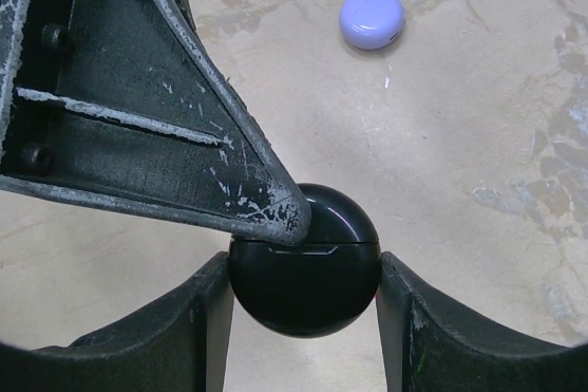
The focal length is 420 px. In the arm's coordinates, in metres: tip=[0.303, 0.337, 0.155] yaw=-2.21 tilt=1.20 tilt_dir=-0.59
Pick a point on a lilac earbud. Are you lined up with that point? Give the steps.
Lilac earbud: pixel (371, 17)
Where the gripper would land, going straight down: (305, 259)
Gap right in the picture ≈ 0.034 m
Gap up in the picture ≈ 0.204 m
Picture right, in the arm's axes = (cos(yaw), sin(yaw)) = (cos(-2.21), sin(-2.21)) = (-0.597, -0.803)
Picture up, in the arm's axes = (-sin(yaw), cos(yaw)) = (0.803, -0.597)
Move = gap right × picture right + gap up × picture up = 0.034 × (-0.597, -0.803) + 0.204 × (0.803, -0.597) = (0.144, -0.149) m
New position = tip + move = (0.303, 0.337) + (0.144, -0.149) = (0.447, 0.188) m
Distance to move = √(0.144² + (-0.149)²) = 0.207 m
Lined up (within 0.02 m)? 0.207 ≥ 0.02, so no
